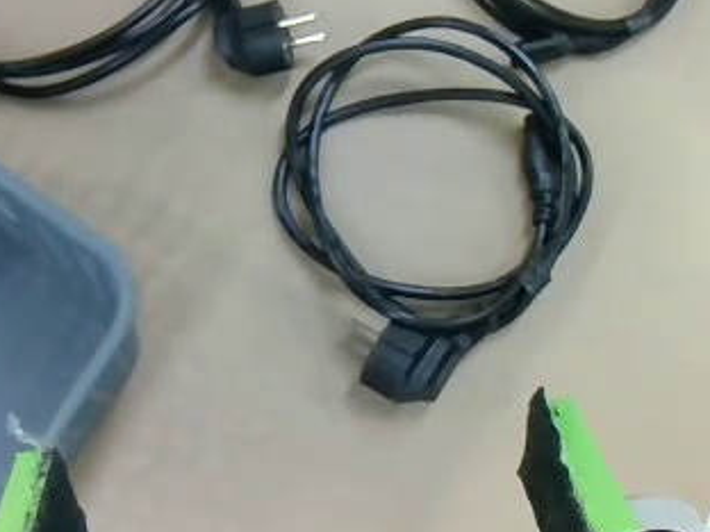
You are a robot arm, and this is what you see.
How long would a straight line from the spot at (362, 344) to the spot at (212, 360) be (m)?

Around 0.073 m

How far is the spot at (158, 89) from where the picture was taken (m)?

Around 0.411 m

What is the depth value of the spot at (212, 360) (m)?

Around 0.389 m

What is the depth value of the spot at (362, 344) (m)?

Around 0.400 m

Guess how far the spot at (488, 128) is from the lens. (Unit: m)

Around 0.432 m

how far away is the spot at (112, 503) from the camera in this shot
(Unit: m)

Around 0.369 m

